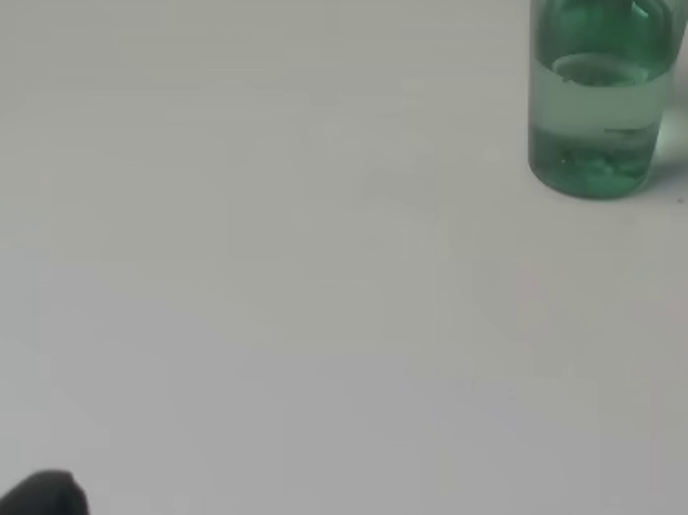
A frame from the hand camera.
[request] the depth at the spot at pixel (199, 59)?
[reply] 54.5 centimeters
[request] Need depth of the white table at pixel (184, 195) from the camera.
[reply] 48.4 centimeters
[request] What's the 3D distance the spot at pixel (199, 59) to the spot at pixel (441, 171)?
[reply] 14.1 centimeters
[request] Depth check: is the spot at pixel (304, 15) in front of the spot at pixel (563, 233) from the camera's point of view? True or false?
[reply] False
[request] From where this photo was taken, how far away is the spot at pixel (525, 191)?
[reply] 47.4 centimeters
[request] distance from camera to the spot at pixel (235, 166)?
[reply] 49.5 centimeters
